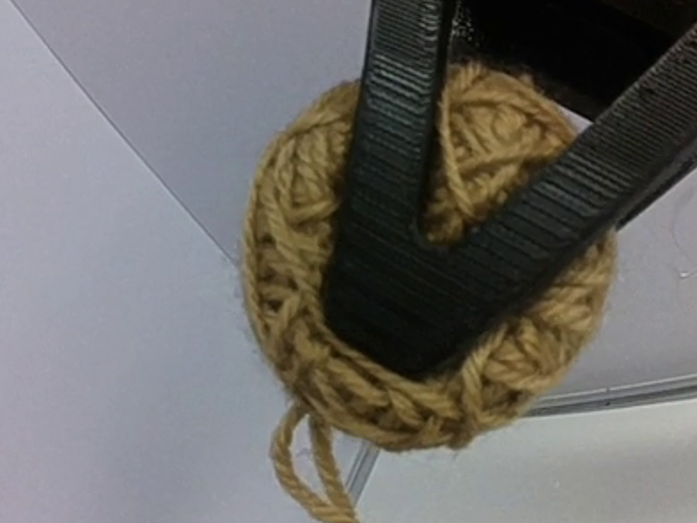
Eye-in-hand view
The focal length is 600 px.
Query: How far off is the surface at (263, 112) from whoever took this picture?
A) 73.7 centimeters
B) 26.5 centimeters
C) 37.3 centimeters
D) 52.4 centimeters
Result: D)
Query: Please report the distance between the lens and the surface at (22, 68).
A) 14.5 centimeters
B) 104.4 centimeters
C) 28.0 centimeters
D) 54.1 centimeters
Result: D)
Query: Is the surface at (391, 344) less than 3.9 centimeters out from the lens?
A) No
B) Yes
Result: A)
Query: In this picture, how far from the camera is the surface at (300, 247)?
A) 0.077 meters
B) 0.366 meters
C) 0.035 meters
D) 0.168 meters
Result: A)
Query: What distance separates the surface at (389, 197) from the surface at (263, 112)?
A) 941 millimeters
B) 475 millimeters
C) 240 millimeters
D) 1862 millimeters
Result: B)
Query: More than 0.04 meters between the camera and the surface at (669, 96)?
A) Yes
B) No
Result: A)
